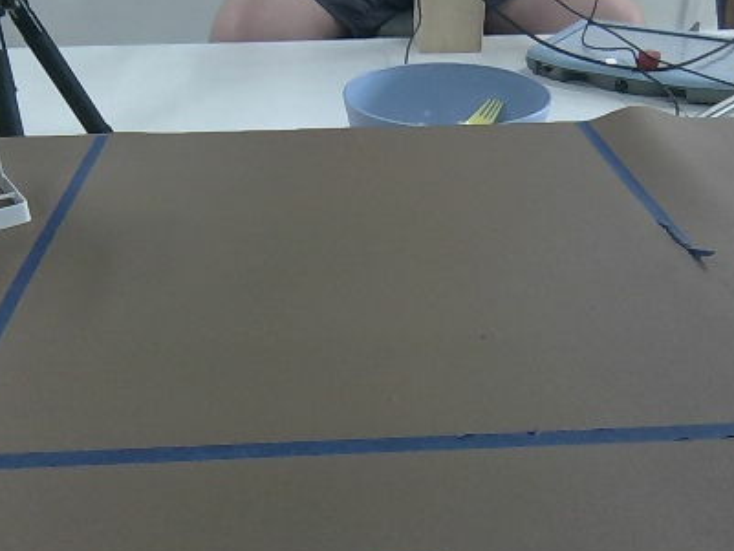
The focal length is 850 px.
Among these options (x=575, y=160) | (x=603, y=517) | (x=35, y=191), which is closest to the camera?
(x=603, y=517)

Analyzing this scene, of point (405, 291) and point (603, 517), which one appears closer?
point (603, 517)

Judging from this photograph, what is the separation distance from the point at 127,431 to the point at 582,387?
210mm

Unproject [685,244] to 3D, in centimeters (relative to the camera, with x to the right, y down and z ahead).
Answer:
(19.4, -1.9, 52.3)

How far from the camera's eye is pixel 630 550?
31.2 centimetres

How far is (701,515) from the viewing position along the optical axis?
328 mm

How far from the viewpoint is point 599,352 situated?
424mm

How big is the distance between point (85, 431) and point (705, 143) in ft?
1.700

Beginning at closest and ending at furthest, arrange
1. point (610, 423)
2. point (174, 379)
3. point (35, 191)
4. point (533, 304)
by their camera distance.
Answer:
point (610, 423) < point (174, 379) < point (533, 304) < point (35, 191)

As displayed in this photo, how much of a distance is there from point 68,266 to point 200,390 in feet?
0.508

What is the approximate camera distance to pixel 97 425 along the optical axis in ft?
1.225

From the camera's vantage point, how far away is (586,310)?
0.458m

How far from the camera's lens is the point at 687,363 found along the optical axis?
1.365ft

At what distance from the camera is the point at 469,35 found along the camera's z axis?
4.087ft

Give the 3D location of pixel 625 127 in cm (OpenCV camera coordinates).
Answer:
(20.7, -11.9, 69.6)

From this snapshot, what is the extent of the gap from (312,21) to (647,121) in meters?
0.799

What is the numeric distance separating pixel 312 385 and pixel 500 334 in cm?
10.5

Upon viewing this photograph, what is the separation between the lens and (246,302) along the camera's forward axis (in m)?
0.465

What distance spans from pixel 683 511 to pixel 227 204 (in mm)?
357

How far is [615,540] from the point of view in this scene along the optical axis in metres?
0.316

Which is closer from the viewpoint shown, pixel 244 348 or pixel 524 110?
pixel 244 348

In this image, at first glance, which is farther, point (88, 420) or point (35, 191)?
point (35, 191)

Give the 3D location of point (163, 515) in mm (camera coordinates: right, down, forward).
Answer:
(-79, 94, 327)
